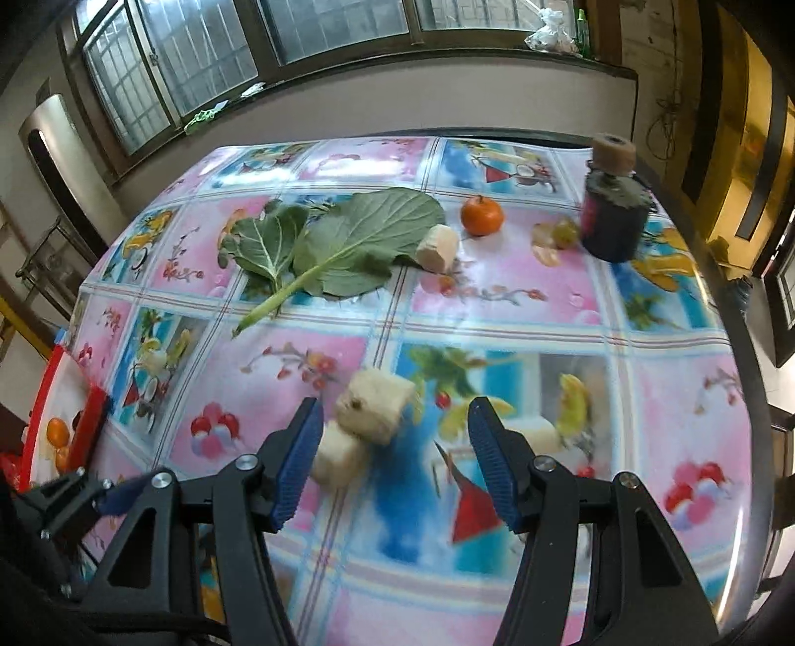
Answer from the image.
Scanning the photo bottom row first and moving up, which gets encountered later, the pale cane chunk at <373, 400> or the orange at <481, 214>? The orange.
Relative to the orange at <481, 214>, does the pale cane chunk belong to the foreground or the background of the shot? The foreground.
